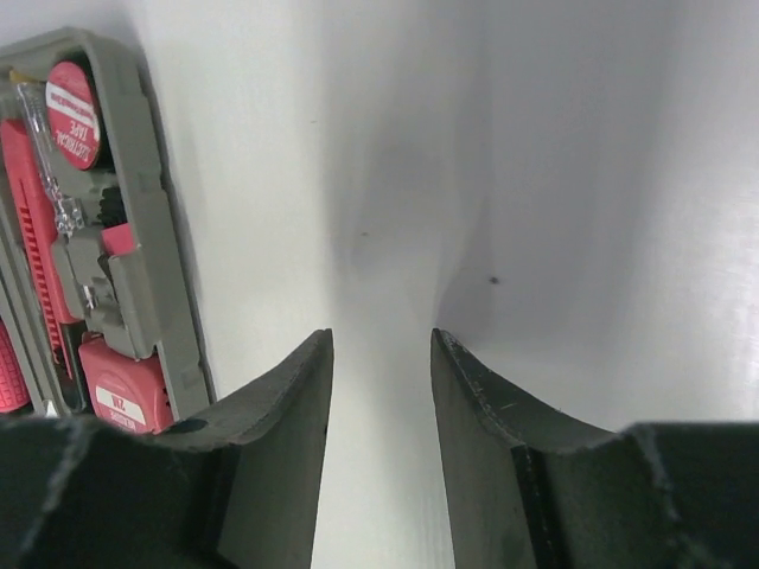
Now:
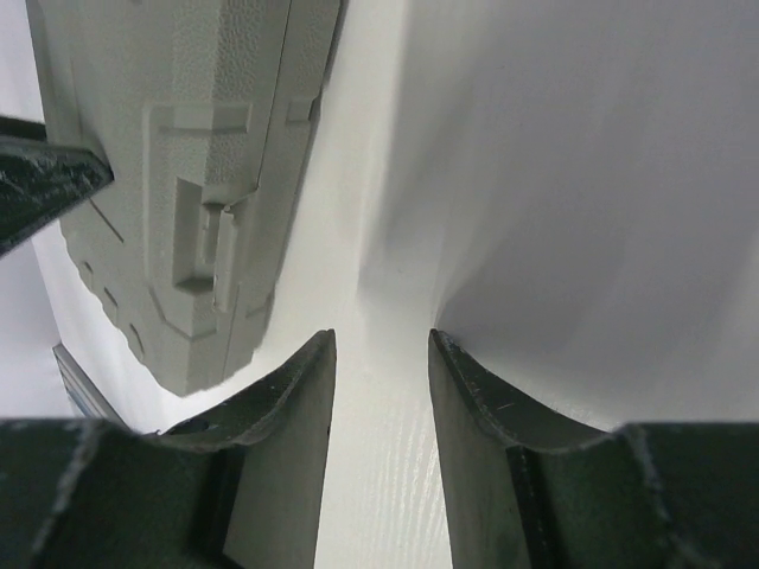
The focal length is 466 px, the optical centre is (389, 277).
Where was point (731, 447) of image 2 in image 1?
on the gripper
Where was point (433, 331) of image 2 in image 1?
on the gripper
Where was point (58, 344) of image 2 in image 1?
out of view
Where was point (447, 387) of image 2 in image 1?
on the gripper
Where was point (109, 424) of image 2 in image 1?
on the gripper
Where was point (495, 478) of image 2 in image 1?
on the gripper
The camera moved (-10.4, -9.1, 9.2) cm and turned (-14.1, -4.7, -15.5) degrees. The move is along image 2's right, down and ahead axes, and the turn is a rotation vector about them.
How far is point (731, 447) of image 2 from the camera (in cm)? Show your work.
Match in image 1: it moves with the camera, so can't triangulate
Depth by eye ≈ 3.2 cm
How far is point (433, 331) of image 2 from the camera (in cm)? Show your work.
Match in image 1: it moves with the camera, so can't triangulate
Depth by eye ≈ 14.0 cm
